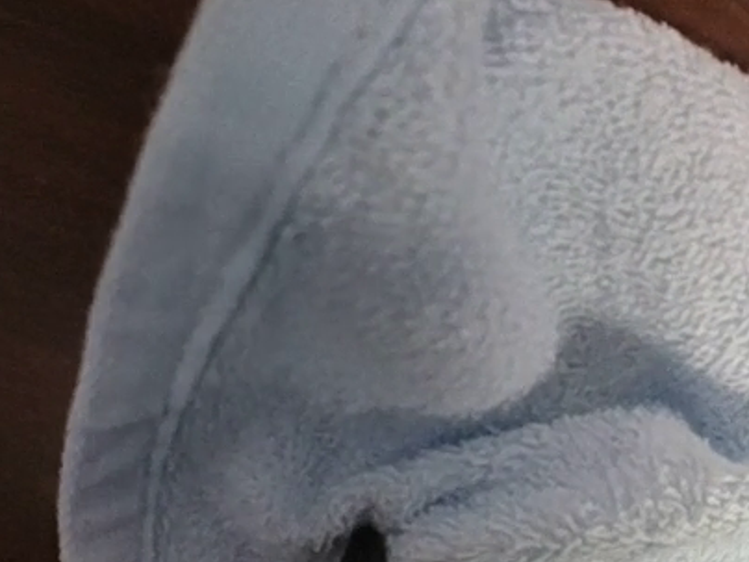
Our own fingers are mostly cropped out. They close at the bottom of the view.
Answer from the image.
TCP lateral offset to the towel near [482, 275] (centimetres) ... right: 1.3
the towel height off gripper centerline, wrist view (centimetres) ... up: 4.3
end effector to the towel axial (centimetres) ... 1.9
